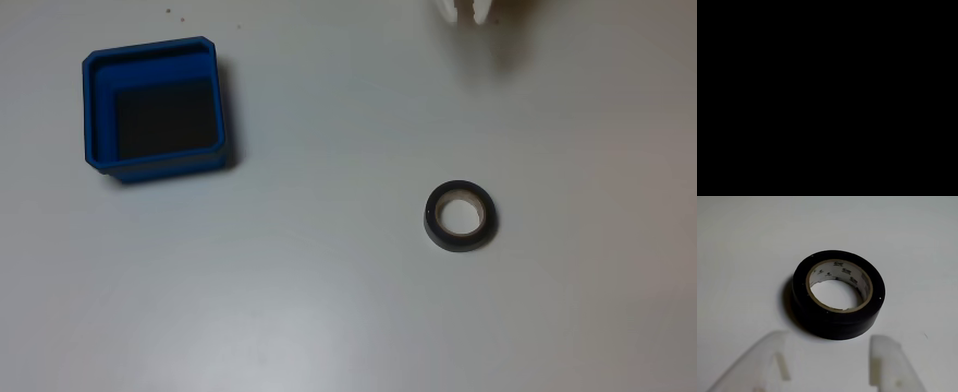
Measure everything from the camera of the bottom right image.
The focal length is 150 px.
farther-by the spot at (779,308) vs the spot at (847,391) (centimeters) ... 7
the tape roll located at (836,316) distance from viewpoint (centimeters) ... 21
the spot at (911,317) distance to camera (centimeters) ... 26
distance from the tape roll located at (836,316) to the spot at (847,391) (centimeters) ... 12
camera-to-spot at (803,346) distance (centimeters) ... 24
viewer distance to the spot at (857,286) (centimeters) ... 27
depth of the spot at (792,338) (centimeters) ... 24
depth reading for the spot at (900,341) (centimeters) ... 24
